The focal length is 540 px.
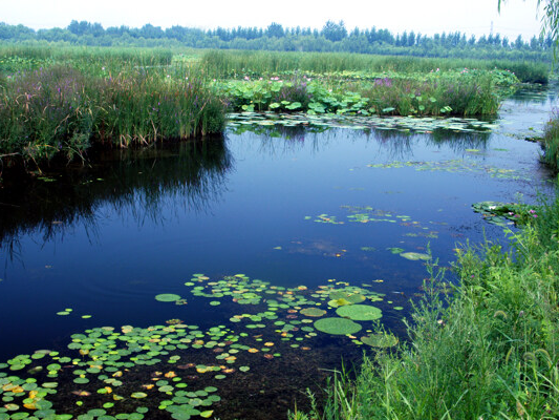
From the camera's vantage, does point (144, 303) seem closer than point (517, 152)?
Yes

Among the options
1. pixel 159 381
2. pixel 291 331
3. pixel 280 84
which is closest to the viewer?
pixel 159 381

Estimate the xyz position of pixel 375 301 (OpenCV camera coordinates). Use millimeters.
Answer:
(606, 577, 3409)

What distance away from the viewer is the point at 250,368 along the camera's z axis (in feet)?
8.67

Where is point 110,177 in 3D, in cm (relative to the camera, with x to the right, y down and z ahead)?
(-202, -38, 641)

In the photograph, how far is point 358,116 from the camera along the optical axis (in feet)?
41.4

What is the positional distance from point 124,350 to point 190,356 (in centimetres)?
35

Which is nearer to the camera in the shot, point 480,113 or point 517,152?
point 517,152

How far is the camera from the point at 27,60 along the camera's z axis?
73.7 ft

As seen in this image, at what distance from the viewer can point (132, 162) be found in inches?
283

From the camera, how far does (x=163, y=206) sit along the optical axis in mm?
5537

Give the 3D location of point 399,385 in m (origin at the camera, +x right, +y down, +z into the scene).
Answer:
(0.46, 0.68, 2.10)

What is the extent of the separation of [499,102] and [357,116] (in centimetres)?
517

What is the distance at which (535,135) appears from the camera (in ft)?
33.2

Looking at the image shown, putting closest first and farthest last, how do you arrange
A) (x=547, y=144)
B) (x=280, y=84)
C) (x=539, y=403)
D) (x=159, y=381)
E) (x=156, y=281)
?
(x=539, y=403) < (x=159, y=381) < (x=156, y=281) < (x=547, y=144) < (x=280, y=84)

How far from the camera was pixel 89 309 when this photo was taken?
3241 millimetres

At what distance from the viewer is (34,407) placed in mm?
2260

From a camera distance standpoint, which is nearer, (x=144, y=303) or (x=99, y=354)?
(x=99, y=354)

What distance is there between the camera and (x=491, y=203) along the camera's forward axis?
5641 millimetres

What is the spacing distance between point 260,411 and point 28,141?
5.32 meters

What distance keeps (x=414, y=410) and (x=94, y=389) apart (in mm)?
1434

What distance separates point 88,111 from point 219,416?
5.86 metres

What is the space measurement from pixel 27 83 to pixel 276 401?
618 cm
